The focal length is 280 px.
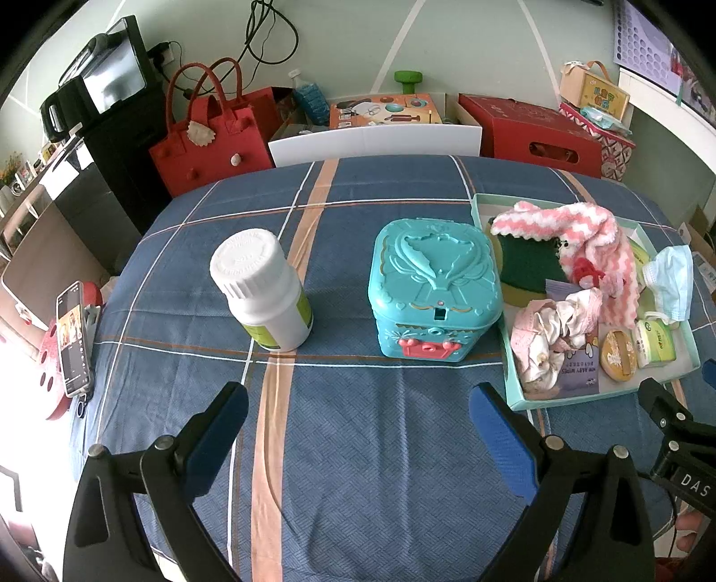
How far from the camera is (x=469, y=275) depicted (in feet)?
0.507

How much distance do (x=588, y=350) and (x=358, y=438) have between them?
203 mm

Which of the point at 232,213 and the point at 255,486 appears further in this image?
the point at 232,213

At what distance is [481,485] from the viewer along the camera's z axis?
15.3 centimetres

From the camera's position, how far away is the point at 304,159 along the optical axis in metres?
0.478

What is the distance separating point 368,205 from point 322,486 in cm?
31.2

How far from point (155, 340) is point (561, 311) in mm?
392

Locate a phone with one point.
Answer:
(72, 336)

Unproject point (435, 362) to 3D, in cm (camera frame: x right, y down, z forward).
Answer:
(6.3, 4.4, 21.3)

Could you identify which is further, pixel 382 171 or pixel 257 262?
pixel 382 171

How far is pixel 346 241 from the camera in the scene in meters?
0.302

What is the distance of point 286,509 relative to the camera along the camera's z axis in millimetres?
160

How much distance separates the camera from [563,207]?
180 millimetres

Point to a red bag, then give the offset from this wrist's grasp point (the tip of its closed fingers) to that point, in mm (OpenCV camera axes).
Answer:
(206, 139), offset (-319, -391, 308)

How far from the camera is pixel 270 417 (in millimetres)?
205

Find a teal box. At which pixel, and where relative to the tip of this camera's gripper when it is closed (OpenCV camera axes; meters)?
(432, 287), offset (0.043, -0.046, 0.023)

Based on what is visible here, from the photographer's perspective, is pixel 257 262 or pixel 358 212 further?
pixel 358 212

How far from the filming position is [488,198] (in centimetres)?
27.7

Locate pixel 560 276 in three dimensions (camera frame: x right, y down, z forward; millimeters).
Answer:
(184, -28, 200)

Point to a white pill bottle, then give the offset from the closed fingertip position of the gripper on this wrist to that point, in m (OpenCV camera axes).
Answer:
(262,291), offset (-0.062, -0.045, 0.042)

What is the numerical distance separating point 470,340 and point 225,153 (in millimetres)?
586
